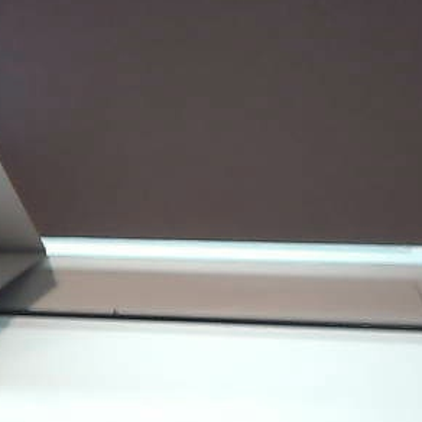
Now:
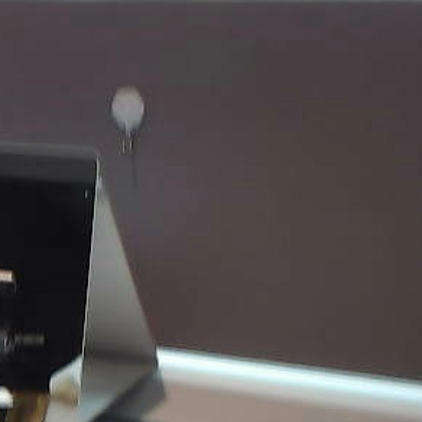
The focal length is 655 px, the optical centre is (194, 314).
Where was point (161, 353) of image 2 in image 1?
[47, 242]
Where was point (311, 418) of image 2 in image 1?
[206, 288]
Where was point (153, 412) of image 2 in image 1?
[42, 300]
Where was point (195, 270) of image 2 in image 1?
[71, 148]
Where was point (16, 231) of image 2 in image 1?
out of view
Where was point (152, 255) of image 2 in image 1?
[22, 134]
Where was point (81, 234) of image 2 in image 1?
out of view
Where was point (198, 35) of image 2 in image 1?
out of view
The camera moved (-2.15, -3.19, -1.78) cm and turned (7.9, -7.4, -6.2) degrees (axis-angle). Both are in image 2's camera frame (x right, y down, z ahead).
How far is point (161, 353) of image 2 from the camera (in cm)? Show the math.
Match in image 1: (47, 242)
Lens distortion: small
Corrected for the turn = (47, 242) rotated by (-7.9, 7.4, 6.2) degrees = (138, 323)
Shift in y = 323 - 353 = -30 px
Pixels from centre = 323 - 314 = 9 px
Depth = (focal length · move down - pixels from centre · move ahead) / shift = (655 · (-3.19) - 9 · (-1.78)) / (-30) = (-2089.45 - (-16.02)) / (-30) = -2073.43 / (-30) = 69.1 cm
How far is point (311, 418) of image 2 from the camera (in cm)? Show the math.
Match in image 1: (206, 288)
Lens distortion: small
Corrected for the turn = (206, 288) rotated by (-7.9, 7.4, 6.2) degrees = (289, 385)
Shift in y = 385 - 418 = -33 px
Pixels from centre = 385 - 314 = 71 px
Depth = (focal length · move down - pixels from centre · move ahead) / shift = (655 · (-3.19) - 71 · (-1.78)) / (-33) = (-2089.45 - (-126.38)) / (-33) = -1963.07 / (-33) = 59.5 cm
